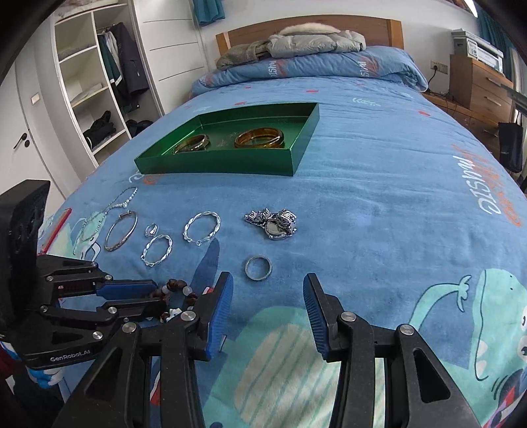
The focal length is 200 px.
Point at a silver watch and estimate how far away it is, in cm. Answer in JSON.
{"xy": [273, 221], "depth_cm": 17.7}
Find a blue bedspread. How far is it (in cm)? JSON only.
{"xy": [379, 198], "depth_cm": 18.0}
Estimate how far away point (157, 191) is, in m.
0.266
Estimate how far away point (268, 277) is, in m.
0.145
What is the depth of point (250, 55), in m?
0.954
